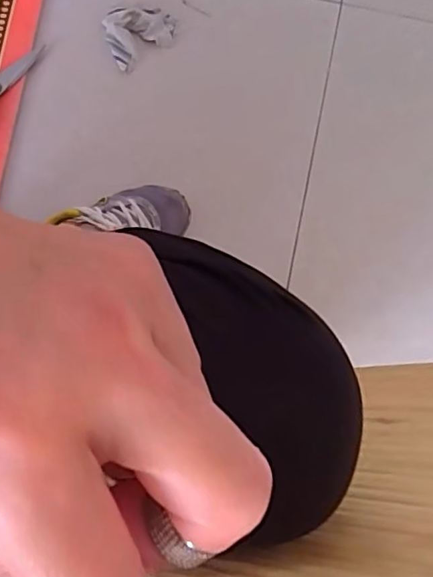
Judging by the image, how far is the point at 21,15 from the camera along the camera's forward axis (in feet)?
3.85

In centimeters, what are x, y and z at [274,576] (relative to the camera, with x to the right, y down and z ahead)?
(2.0, 11.2, 25.3)

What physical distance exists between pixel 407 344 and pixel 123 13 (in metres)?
0.59

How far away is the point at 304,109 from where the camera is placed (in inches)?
29.87

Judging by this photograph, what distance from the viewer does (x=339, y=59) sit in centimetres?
75.8

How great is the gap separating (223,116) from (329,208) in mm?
199

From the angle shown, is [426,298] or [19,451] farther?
[426,298]

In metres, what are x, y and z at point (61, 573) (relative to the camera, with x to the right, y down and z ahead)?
(-0.028, 0.049, 0.104)

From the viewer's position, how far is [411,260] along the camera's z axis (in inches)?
29.68

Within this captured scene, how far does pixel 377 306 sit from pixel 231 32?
43.3cm

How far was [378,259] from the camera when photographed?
2.465 feet

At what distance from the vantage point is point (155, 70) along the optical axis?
2.409 ft

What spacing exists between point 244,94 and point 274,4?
0.15 meters

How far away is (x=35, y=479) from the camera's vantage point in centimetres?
9.9

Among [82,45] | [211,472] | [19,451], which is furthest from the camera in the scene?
[82,45]

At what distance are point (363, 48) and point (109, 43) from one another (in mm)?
373

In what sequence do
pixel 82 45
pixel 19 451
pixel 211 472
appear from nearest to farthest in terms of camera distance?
1. pixel 19 451
2. pixel 211 472
3. pixel 82 45

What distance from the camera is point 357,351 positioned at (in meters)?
0.70

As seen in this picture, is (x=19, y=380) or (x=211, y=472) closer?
(x=19, y=380)

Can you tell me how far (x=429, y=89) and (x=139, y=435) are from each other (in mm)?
794

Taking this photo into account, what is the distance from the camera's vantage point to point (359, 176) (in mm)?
771

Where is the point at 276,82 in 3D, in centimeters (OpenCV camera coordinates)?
(9.0, -30.3, 75.4)

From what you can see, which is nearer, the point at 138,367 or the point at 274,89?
the point at 138,367
